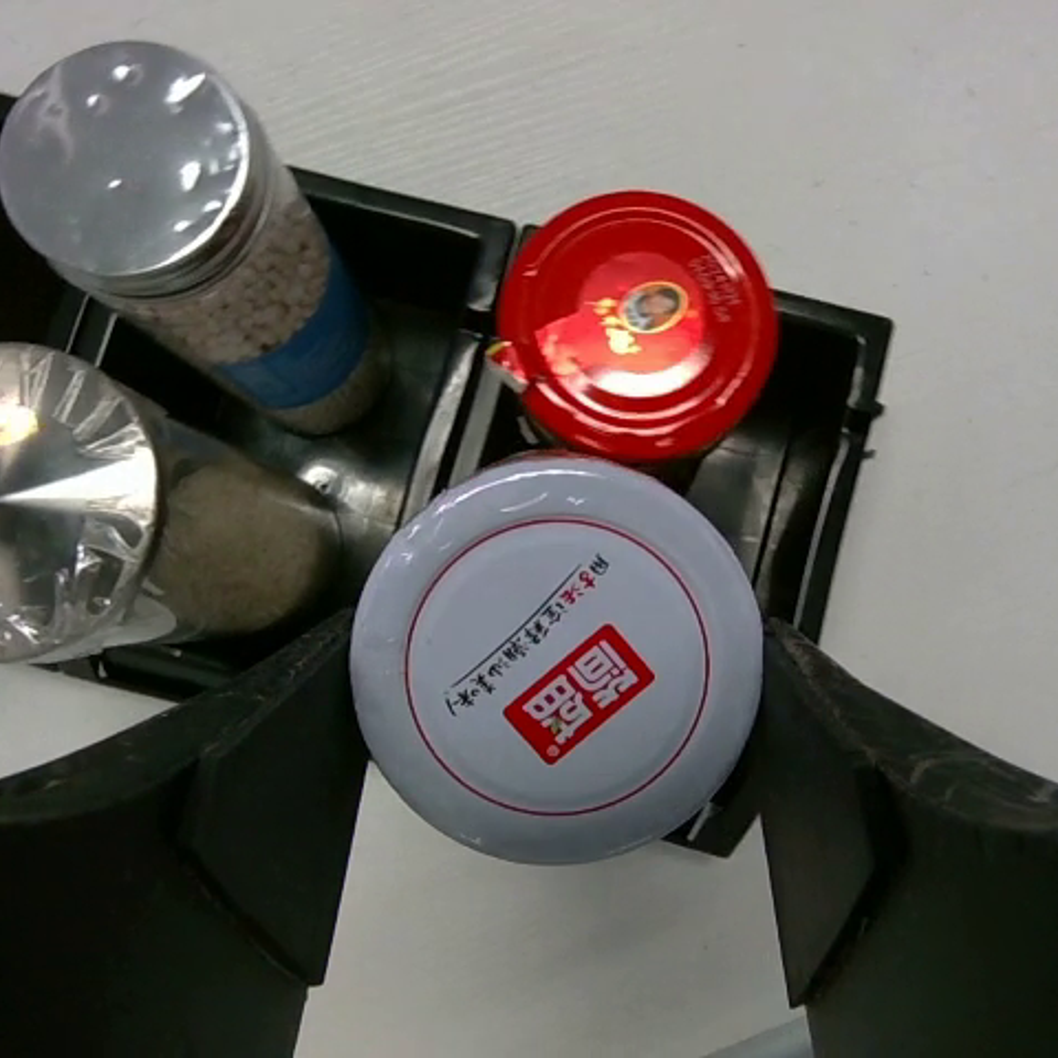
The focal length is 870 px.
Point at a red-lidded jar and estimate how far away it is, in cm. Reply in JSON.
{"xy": [638, 318], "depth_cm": 20.0}
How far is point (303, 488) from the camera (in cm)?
31.9
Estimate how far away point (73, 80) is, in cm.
19.4
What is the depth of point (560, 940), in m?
0.32
